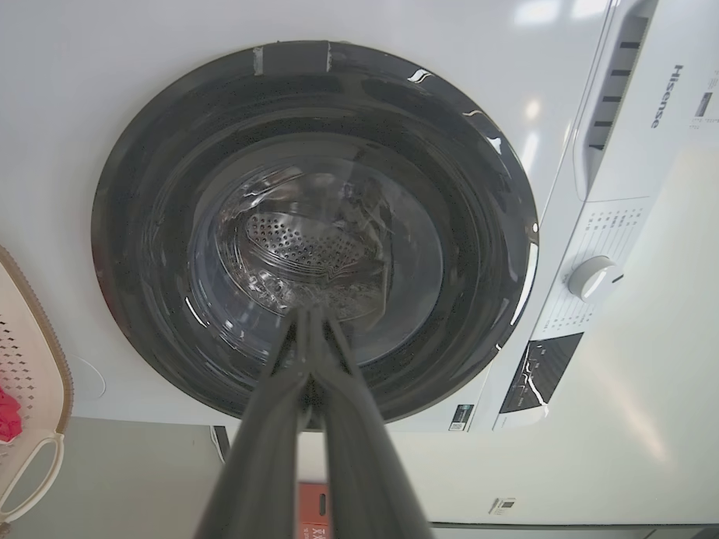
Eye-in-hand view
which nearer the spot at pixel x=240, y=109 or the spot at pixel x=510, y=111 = The spot at pixel x=240, y=109.
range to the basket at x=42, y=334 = 0.441 m.
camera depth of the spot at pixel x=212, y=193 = 0.422 m.
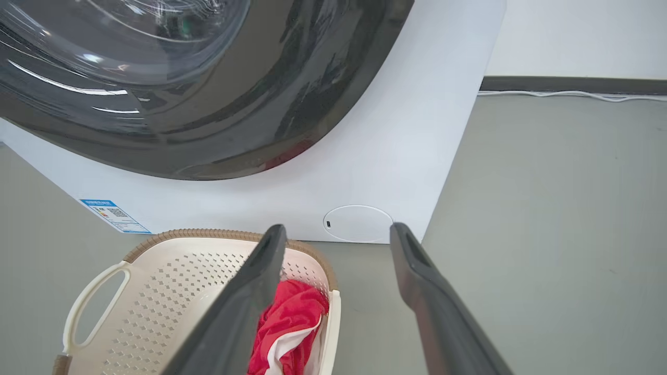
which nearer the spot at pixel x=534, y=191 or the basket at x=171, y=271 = The basket at x=171, y=271.
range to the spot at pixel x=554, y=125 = 0.606 m.
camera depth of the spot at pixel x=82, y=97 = 0.264 m.
